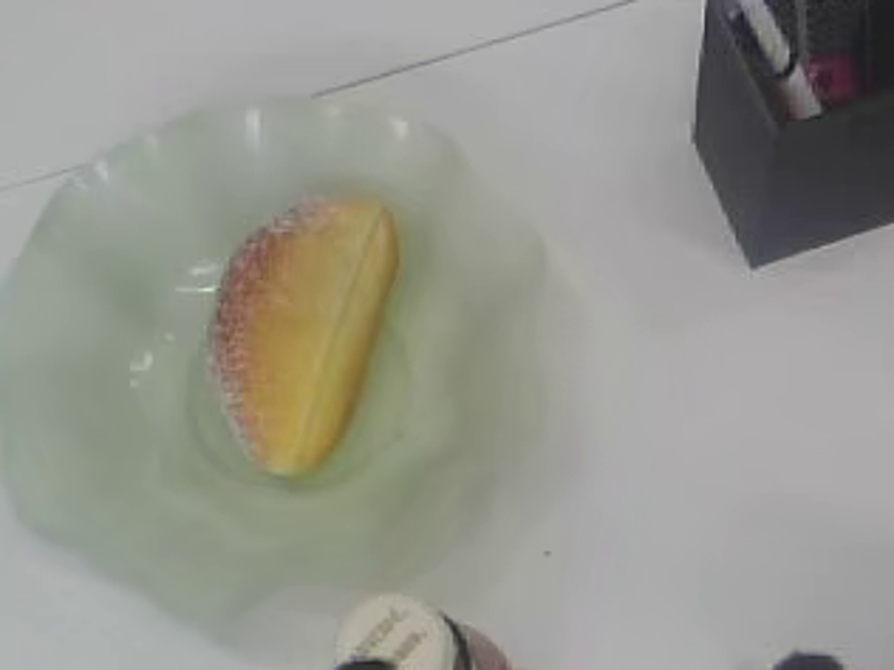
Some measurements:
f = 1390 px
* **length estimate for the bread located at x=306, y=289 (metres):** 0.106
